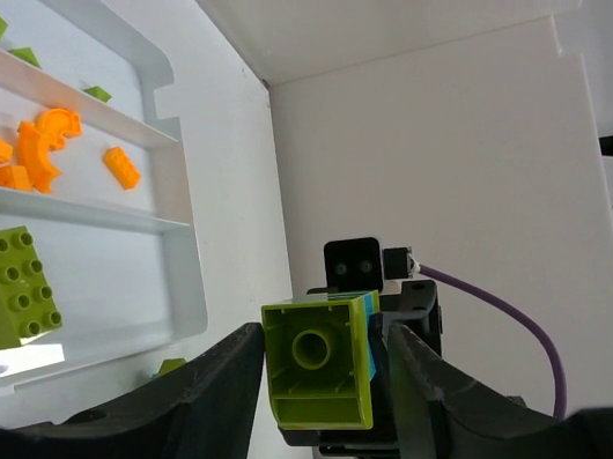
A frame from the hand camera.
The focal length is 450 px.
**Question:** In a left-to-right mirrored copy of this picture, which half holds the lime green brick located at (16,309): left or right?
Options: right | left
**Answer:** right

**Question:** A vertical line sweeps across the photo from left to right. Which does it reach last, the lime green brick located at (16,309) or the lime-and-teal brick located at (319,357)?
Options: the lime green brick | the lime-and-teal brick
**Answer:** the lime-and-teal brick

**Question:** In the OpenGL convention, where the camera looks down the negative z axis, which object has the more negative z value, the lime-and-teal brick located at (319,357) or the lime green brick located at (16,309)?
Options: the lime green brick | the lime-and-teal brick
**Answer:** the lime green brick

